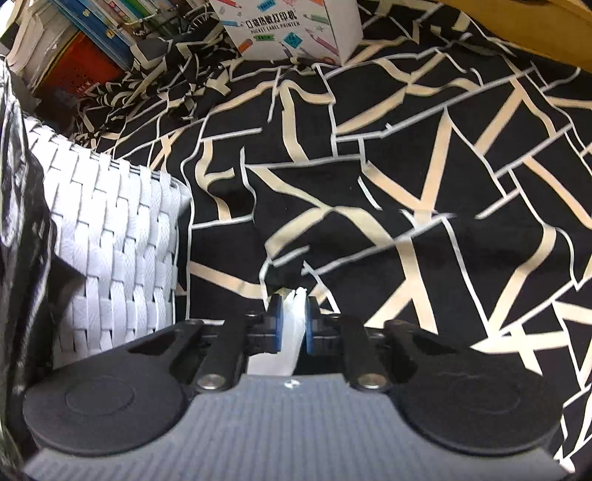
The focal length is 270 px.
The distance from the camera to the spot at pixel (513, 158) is 141 mm.
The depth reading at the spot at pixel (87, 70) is 266 mm.
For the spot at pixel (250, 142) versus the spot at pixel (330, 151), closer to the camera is the spot at pixel (330, 151).
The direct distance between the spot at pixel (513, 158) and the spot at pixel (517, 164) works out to 5 mm.
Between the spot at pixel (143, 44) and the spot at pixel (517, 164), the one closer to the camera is the spot at pixel (517, 164).
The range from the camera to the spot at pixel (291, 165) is 184 mm.
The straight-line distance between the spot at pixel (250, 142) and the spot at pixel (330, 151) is 66 mm.
